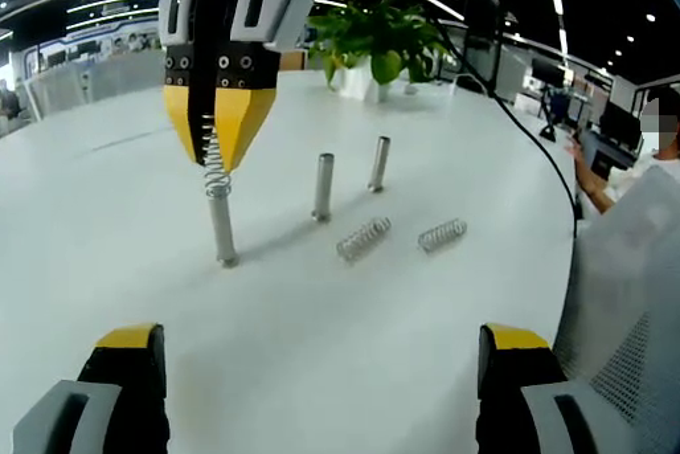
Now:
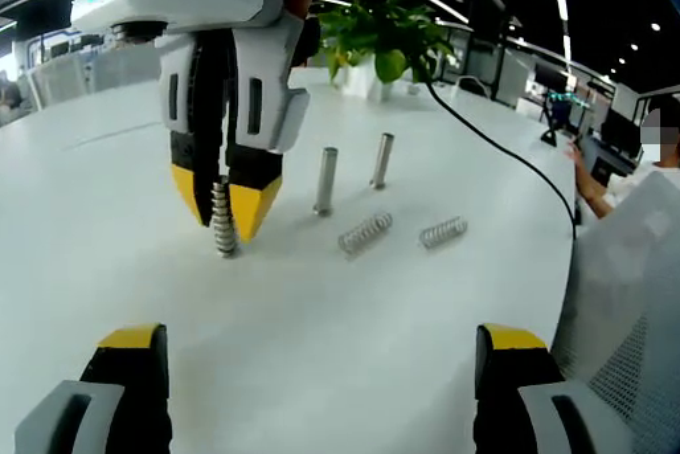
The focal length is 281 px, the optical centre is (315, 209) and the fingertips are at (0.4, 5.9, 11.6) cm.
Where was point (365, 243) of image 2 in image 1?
[364, 248]
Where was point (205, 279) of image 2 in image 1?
[205, 288]
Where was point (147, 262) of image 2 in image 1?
[147, 272]
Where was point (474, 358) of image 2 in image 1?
[476, 359]
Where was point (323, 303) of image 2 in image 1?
[322, 309]
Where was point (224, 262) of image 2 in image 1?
[223, 271]
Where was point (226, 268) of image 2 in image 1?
[226, 276]
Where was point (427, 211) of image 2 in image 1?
[426, 213]
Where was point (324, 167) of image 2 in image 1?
[321, 173]
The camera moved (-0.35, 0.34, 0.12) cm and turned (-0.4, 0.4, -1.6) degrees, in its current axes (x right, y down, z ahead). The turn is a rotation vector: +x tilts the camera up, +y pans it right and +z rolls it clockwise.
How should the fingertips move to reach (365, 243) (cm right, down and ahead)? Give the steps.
Match in image 1: (364, 248)
Lens distortion: small
Without the rotation = (364, 248) rotated by (0.4, -0.4, 1.6) degrees = (361, 247)
Parallax in x = 361 - 365 = -4 px, too small to triangulate
Depth by eye ~ 21.4 cm
Right of the camera = (x - centre x) * depth / focal length = (365 - 315) * 21.4 / 281 = 3.8 cm
Down from the camera = (y - centre y) * depth / focal length = (243 - 209) * 21.4 / 281 = 2.6 cm
Offset = (right, down, depth) - fingertips = (3.8, 2.6, 21.4) - (0.4, 5.9, 11.6) = (3.4, -3.3, 9.8) cm
Is that point where the fingertips would close? no
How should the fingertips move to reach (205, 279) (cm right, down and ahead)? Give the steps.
Match in image 1: (205, 288)
Lens distortion: small
Without the rotation = (205, 288) rotated by (0.4, -0.4, 1.6) degrees = (201, 283)
Parallax in x = 201 - 205 = -4 px, too small to triangulate
Depth by eye ~ 17.0 cm
Right of the camera ~ -7.2 cm
Down from the camera ~ 4.6 cm
Offset = (right, down, depth) - fingertips = (-7.2, 4.6, 17.0) - (0.4, 5.9, 11.6) = (-7.6, -1.3, 5.4) cm
Is that point where the fingertips would close? no
